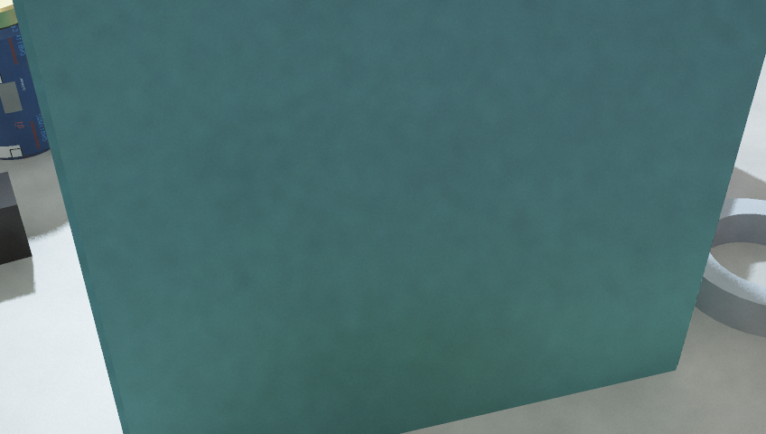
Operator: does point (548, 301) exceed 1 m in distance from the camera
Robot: No
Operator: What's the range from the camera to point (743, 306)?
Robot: 0.527 m
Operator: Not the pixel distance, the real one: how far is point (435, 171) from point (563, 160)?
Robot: 0.060 m
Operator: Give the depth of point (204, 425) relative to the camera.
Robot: 0.428 m
